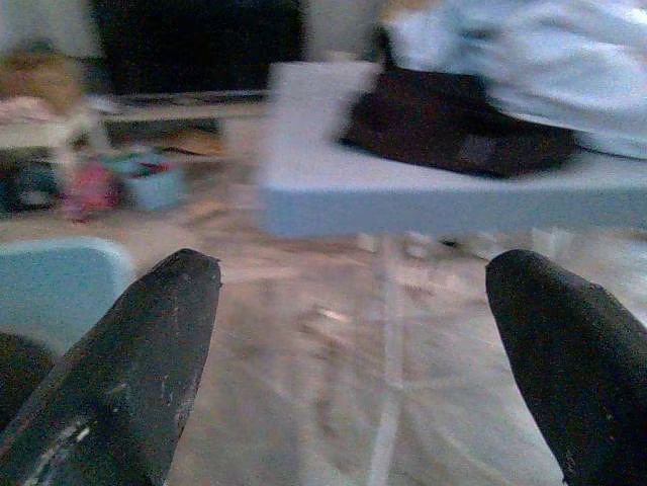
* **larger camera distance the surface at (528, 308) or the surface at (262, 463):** surface at (262, 463)
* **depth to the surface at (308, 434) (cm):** 93
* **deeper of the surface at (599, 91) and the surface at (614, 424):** surface at (599, 91)
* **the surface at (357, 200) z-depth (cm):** 31
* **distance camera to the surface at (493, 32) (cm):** 44
